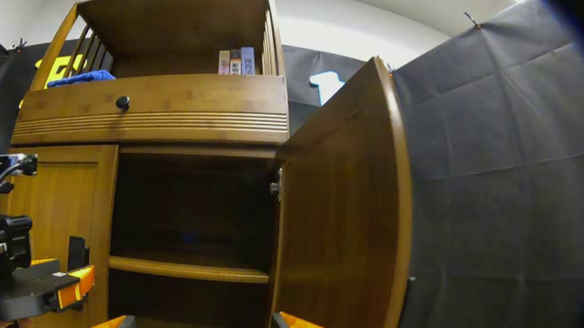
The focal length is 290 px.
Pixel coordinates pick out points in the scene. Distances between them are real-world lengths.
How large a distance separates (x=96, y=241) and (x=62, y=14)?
2.20m

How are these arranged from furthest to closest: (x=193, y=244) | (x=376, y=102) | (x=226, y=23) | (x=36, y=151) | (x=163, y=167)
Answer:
(x=226, y=23) > (x=193, y=244) > (x=163, y=167) > (x=36, y=151) > (x=376, y=102)

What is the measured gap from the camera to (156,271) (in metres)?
0.37

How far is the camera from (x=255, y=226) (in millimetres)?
772

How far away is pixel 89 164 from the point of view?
1.258 ft

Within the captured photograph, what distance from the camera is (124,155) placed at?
42.8 cm

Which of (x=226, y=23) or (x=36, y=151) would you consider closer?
(x=36, y=151)

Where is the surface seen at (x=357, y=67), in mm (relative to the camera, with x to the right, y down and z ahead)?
(368, -554, 1348)

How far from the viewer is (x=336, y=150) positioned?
0.833ft

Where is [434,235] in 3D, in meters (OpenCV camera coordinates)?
(0.553, 0.268, 0.923)

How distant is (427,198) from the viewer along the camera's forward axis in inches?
39.44

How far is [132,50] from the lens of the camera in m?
0.86

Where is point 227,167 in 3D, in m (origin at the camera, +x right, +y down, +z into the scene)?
(-0.128, 0.008, 0.549)

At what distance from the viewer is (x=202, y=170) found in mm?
577

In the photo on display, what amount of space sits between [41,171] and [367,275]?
54.0cm

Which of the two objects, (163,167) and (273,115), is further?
(163,167)

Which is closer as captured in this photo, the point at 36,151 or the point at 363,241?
the point at 363,241

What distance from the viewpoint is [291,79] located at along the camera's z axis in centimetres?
120.2

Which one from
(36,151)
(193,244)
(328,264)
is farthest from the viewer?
(193,244)

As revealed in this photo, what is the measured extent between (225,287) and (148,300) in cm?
24.1

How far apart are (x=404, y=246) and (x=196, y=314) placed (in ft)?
2.51

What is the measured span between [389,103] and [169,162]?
0.44m

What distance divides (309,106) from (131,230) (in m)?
0.87
